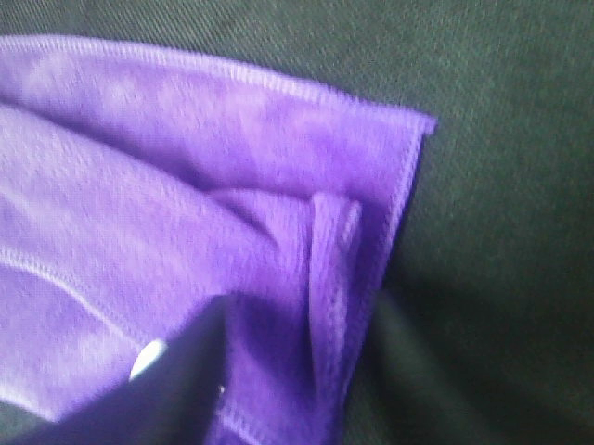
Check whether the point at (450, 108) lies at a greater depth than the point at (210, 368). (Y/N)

Y

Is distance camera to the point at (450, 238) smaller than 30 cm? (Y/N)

Y

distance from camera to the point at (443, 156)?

~14.1 cm

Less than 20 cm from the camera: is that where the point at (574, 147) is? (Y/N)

Y

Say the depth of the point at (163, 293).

~13.9 cm

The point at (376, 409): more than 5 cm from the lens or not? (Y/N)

Y

